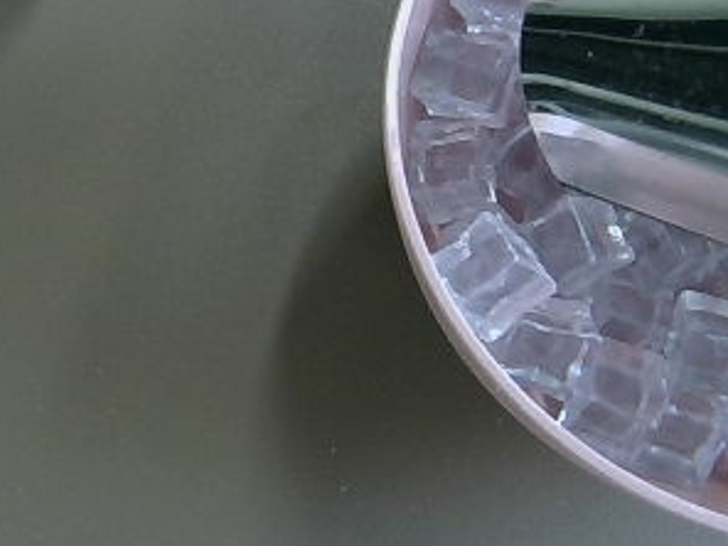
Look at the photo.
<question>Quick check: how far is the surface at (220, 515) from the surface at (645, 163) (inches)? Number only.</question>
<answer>6.2</answer>
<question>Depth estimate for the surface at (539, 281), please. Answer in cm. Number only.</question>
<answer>30.1</answer>
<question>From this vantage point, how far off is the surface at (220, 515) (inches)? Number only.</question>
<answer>13.4</answer>
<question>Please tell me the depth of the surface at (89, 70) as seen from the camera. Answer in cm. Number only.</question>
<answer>36.9</answer>
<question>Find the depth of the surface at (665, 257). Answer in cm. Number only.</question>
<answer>31.6</answer>
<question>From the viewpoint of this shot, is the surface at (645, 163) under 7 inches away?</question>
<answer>No</answer>
